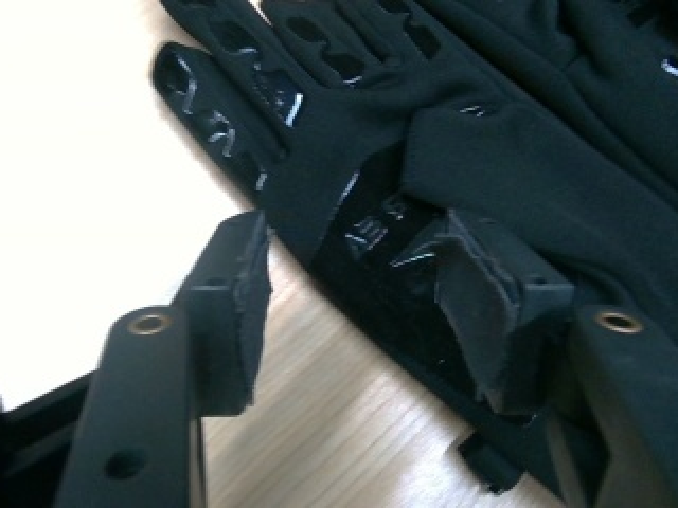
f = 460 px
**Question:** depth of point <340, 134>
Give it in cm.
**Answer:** Approximately 13.9 centimetres.

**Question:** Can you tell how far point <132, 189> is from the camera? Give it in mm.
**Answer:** Approximately 130 millimetres.

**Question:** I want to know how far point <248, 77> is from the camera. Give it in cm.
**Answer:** Approximately 14.0 centimetres.

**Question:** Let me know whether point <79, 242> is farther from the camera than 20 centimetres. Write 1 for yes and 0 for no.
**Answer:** 0

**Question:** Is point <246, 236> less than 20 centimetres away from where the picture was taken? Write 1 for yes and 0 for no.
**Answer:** 1

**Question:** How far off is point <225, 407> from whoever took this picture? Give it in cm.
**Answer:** Approximately 7.9 centimetres.

